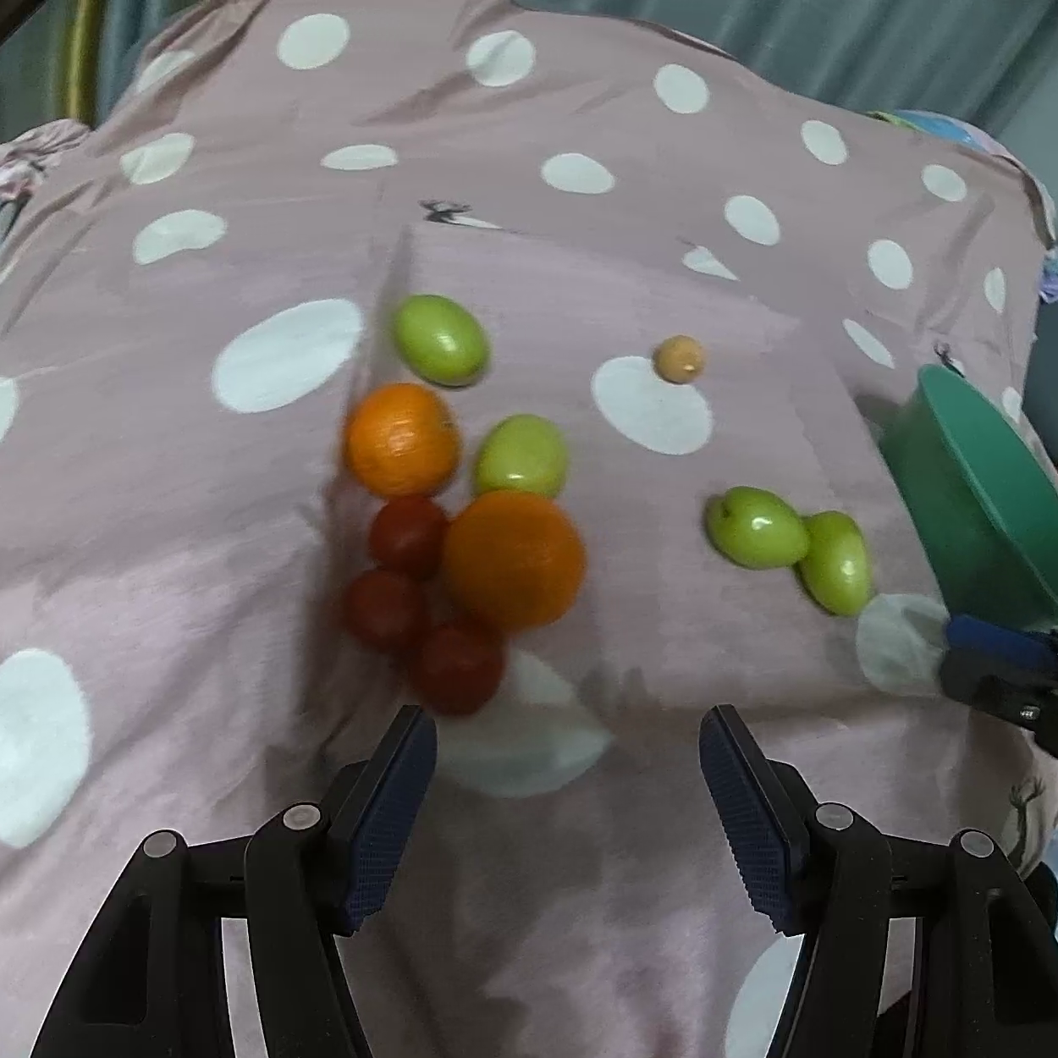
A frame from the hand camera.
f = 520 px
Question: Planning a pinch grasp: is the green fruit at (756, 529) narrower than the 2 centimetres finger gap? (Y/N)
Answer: N

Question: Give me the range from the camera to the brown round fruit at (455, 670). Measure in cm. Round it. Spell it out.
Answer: Fourteen centimetres

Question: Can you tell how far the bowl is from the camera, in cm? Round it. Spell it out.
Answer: Twenty centimetres

